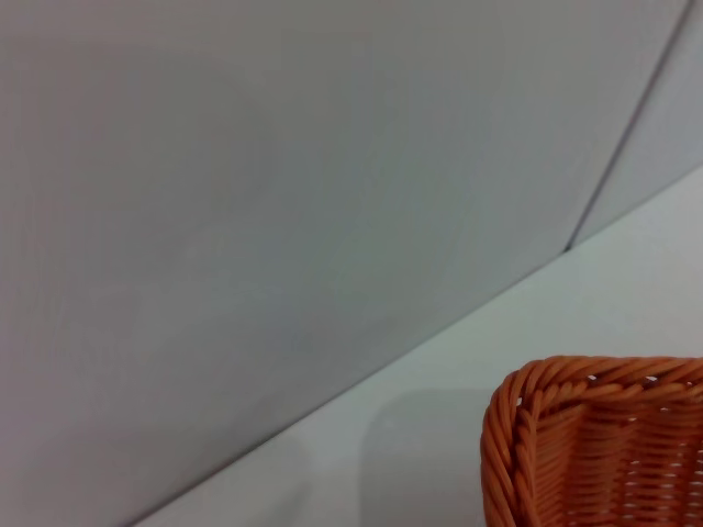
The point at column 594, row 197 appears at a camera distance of 33.5 cm.
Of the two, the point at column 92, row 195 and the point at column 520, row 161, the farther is the point at column 520, row 161.
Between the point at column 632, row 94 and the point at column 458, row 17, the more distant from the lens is the point at column 632, row 94.
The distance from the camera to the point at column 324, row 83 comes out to 16.2 cm.
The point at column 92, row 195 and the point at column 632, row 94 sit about 22.1 cm from each other.
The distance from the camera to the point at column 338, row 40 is 15.5 cm.
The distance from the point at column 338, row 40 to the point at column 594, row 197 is 22.0 cm.
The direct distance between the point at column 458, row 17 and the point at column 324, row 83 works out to 4.2 cm.
